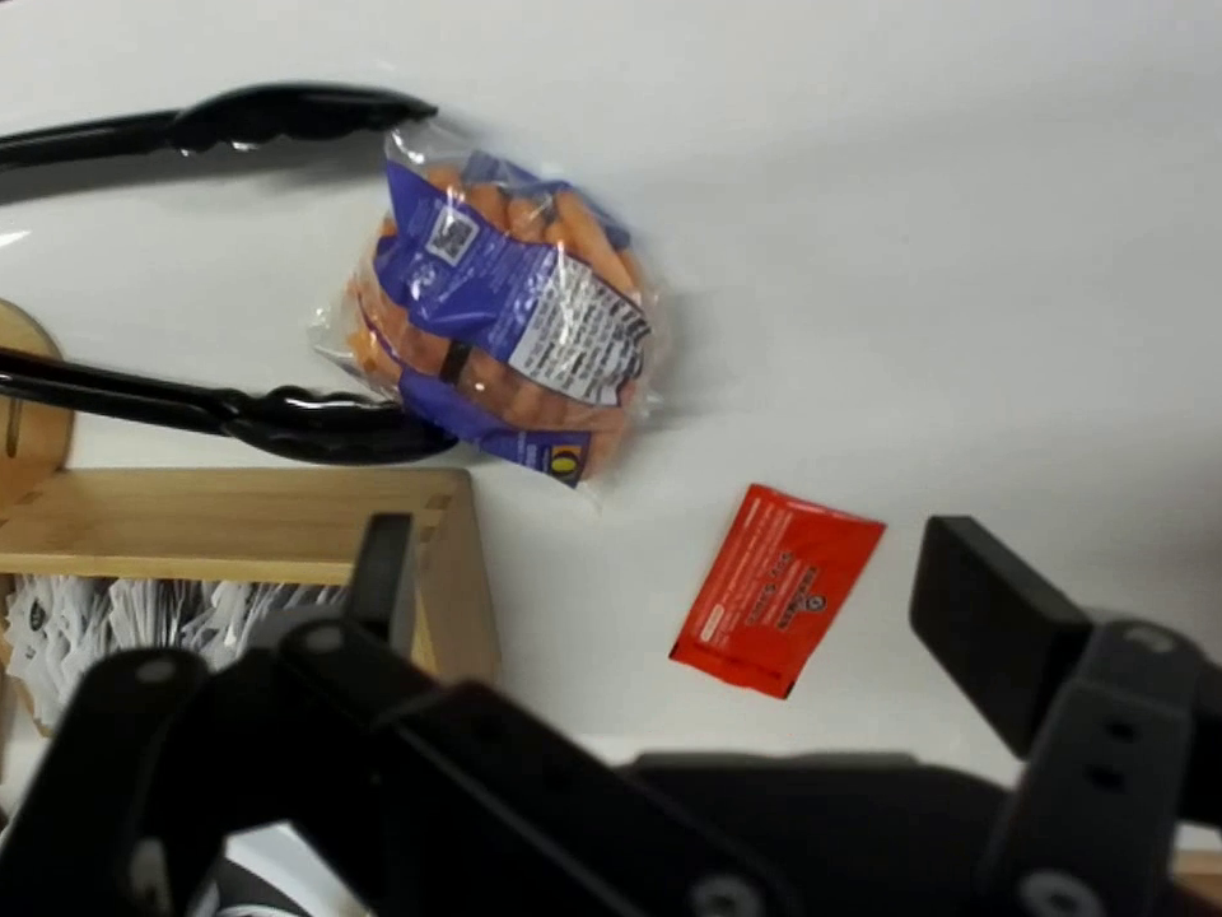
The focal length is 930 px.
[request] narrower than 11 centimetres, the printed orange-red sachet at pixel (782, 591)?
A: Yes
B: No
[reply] A
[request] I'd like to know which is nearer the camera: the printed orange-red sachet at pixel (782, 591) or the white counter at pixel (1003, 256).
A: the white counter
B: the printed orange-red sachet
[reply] A
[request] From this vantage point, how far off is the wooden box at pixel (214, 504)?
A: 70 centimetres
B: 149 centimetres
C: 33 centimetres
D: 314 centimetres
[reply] C
